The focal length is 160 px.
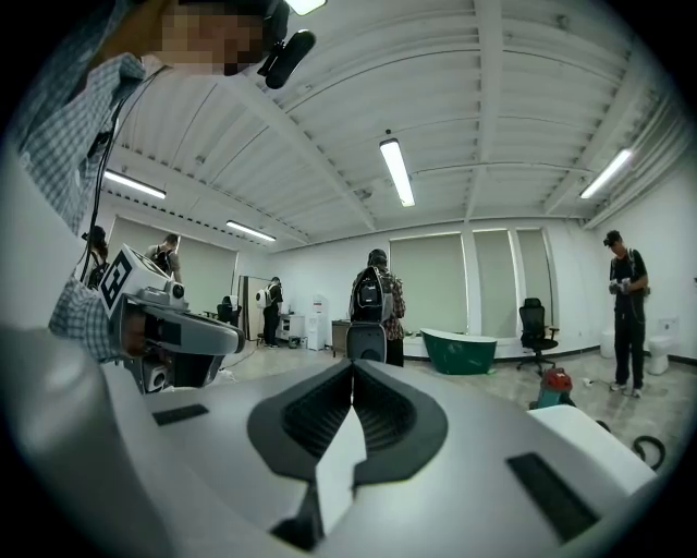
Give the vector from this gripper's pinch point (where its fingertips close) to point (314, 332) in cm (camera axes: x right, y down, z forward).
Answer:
(-92.2, 130.5, 376.7)

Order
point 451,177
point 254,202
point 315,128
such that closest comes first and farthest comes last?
point 315,128 < point 451,177 < point 254,202

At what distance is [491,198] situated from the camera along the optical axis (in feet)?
7.45

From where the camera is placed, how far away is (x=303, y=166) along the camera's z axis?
6.750ft

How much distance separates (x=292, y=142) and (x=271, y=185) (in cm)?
116.8

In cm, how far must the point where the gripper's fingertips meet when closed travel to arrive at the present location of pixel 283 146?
252.5

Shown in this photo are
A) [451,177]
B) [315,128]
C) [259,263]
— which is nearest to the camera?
[315,128]

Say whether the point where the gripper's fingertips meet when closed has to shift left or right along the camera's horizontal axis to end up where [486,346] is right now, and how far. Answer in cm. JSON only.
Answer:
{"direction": "right", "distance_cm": 207.9}

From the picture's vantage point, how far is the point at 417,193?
2.57m

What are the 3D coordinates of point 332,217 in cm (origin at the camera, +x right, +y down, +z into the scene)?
(-42.2, -133.2, 346.8)

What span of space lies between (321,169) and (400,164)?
39.20 inches

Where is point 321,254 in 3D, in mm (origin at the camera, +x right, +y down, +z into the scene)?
(-832, -649, 4460)

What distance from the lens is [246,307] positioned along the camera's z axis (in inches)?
166.30

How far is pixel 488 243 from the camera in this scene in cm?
273.5

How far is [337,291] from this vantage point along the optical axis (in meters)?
4.08

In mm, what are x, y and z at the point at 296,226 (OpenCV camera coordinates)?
(-1373, -1291, 3867)

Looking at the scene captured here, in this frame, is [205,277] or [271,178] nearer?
[271,178]

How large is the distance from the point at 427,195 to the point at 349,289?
2.62 metres

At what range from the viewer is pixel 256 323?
4.30 meters

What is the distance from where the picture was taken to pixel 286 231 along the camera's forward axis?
383.2 cm

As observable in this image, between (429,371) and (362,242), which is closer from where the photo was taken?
(429,371)

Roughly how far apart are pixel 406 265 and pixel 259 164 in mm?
3375

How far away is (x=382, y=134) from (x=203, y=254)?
16.985 feet

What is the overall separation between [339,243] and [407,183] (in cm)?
261.1

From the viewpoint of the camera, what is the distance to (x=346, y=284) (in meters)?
3.98

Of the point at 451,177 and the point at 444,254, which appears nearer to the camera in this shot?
the point at 451,177

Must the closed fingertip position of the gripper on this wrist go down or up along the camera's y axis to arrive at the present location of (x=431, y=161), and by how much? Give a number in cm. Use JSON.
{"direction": "up", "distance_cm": 166.5}
